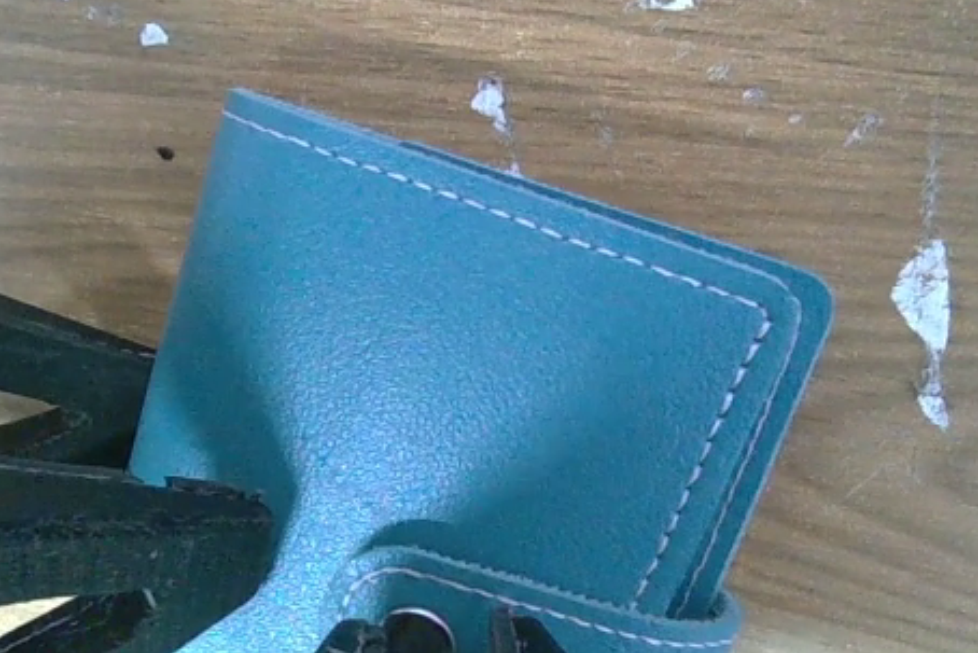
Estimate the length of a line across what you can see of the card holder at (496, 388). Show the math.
True span ≈ 7.9 cm
Edges: (134, 453), (734, 635)
Span in pixels = √((734 − 134)² + (635 − 453)²) = 627 px
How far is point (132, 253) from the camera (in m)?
0.126
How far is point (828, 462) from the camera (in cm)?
10.8
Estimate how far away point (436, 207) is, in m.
0.096
